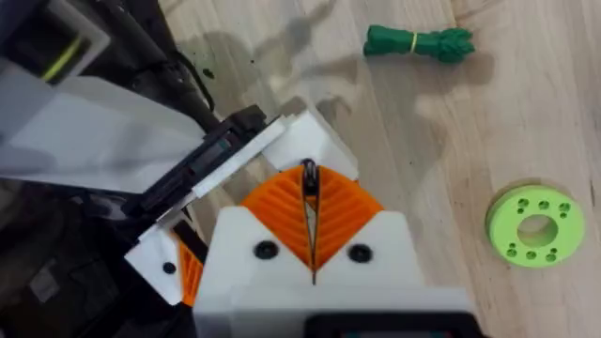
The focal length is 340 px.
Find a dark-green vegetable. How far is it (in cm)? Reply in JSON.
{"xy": [418, 42], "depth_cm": 32.9}
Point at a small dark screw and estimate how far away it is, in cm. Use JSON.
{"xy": [309, 176], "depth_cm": 19.7}
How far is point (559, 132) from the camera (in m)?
0.346
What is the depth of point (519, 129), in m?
0.351
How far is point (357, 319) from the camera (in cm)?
9.6
